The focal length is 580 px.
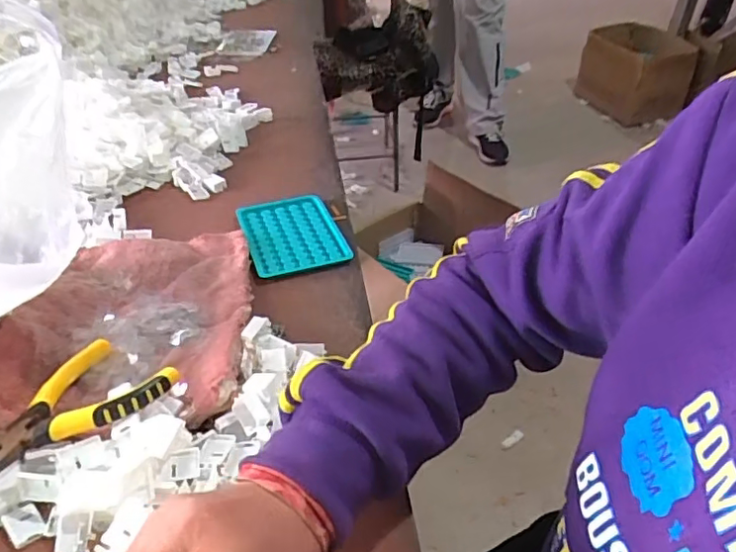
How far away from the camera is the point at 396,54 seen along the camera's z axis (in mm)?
1834

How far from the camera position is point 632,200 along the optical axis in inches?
11.40

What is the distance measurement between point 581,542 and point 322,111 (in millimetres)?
730

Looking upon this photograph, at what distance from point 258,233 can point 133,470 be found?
30.6 cm

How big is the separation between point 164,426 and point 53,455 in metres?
0.072

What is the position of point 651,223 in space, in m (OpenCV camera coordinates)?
(0.135, -0.025, 0.277)

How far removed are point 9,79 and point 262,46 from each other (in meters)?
0.843

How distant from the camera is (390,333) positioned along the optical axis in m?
0.364

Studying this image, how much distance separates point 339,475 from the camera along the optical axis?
0.995 feet

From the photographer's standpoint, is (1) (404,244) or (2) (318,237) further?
(1) (404,244)

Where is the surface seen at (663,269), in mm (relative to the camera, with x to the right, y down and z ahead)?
(133, -3, 261)

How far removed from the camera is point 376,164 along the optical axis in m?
2.250

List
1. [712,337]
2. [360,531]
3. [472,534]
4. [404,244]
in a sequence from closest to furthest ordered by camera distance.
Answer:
[712,337] < [360,531] < [472,534] < [404,244]

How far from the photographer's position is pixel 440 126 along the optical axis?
8.375 ft

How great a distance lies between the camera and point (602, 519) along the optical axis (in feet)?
0.940

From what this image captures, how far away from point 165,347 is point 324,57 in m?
1.575

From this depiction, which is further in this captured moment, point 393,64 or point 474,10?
point 474,10

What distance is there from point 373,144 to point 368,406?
2266 mm

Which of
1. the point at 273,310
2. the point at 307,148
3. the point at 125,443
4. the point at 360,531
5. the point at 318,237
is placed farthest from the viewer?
the point at 307,148

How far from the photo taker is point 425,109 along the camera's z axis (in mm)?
2534

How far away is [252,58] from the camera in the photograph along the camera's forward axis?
107.7 cm

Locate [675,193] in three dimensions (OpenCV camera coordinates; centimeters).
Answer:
(14.1, -3.8, 26.7)

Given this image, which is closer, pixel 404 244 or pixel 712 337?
pixel 712 337
